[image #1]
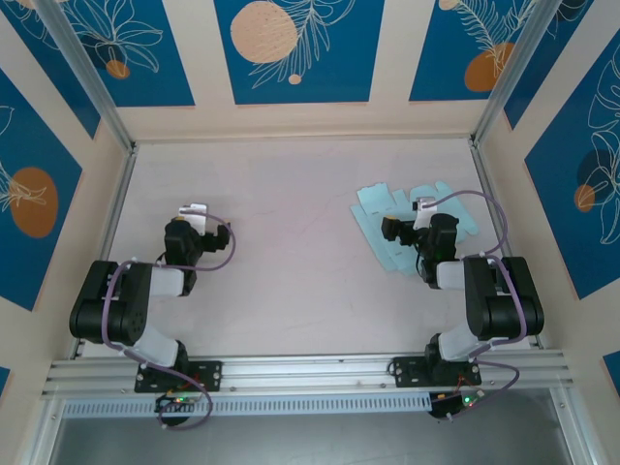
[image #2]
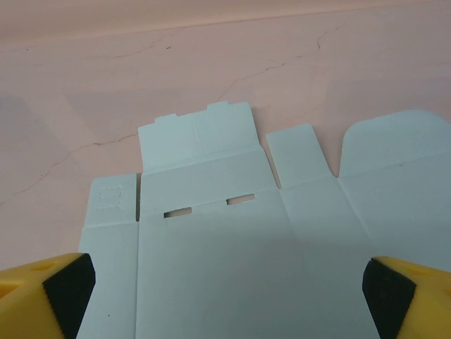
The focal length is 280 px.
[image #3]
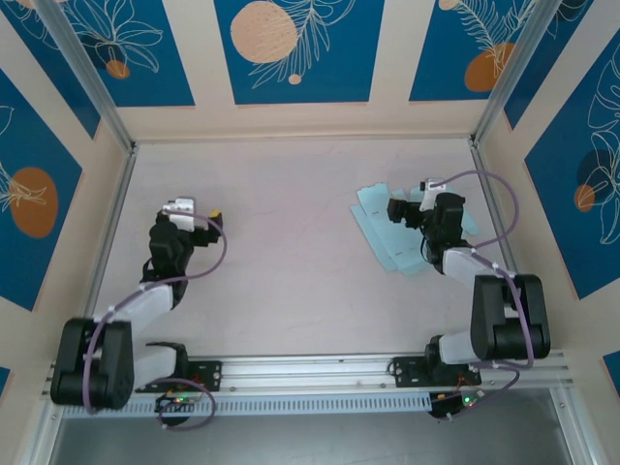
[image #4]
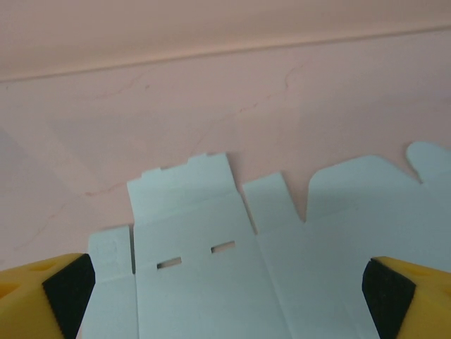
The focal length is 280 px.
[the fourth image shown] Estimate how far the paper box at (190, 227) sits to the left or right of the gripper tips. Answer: Roughly 32 mm left for the paper box at (190, 227).
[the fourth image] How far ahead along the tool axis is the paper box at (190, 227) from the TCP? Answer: About 123 mm.
